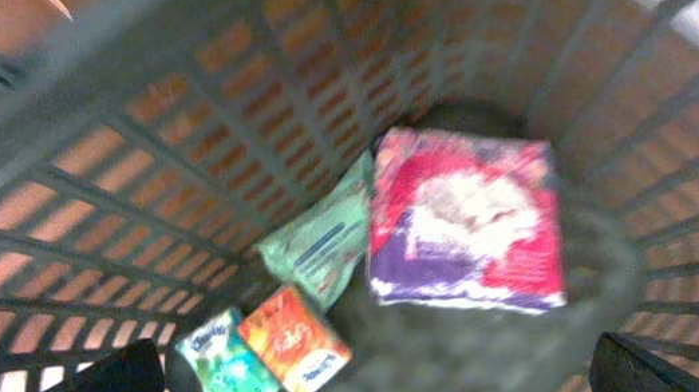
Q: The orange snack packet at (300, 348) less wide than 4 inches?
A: Yes
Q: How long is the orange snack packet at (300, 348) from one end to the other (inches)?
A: Looks like 3 inches.
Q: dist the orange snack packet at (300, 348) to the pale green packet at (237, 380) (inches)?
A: Roughly 2 inches.
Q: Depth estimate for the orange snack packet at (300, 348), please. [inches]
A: The depth is 13 inches.
